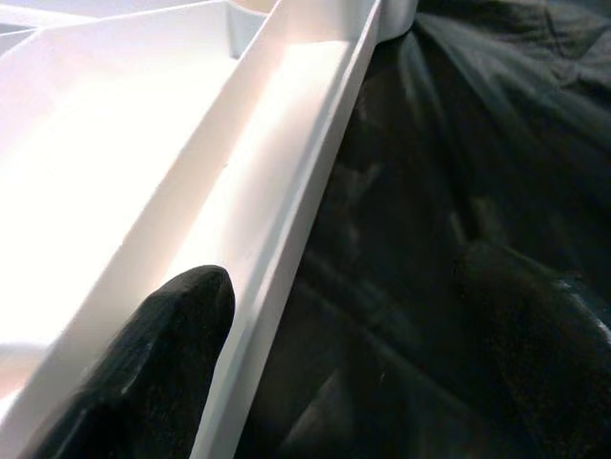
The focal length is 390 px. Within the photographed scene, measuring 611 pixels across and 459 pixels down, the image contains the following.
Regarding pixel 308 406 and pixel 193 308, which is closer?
pixel 193 308

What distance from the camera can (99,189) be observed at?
186 mm

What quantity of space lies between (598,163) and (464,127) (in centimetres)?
6.2

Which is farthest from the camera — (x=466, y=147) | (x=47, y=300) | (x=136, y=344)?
(x=466, y=147)

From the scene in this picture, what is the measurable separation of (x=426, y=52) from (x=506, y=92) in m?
0.054

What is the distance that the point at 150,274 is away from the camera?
0.424 feet

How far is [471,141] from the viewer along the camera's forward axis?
0.627 ft

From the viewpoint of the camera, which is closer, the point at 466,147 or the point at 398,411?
the point at 398,411

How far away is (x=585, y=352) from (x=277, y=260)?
0.265 feet

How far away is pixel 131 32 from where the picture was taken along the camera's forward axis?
0.211 metres

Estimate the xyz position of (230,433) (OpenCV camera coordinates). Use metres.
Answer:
(-0.019, 0.051, 0.099)

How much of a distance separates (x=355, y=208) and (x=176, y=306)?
0.368 feet

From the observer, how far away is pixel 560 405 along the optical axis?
0.066 m

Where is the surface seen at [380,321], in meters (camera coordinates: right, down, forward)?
(0.026, 0.032, 0.138)

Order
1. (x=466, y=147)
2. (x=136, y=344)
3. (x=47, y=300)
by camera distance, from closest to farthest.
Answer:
(x=136, y=344), (x=47, y=300), (x=466, y=147)

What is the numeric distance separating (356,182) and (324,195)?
0.056 feet

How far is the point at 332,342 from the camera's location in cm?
13.5

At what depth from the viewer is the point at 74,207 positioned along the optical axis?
0.180m

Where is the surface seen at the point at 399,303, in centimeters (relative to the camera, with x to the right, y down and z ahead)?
(3.4, 2.6, 14.2)

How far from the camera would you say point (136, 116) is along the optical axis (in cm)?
21.2

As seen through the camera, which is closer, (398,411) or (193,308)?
(193,308)

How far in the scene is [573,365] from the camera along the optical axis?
0.064m

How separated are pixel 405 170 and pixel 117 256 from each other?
0.127 m
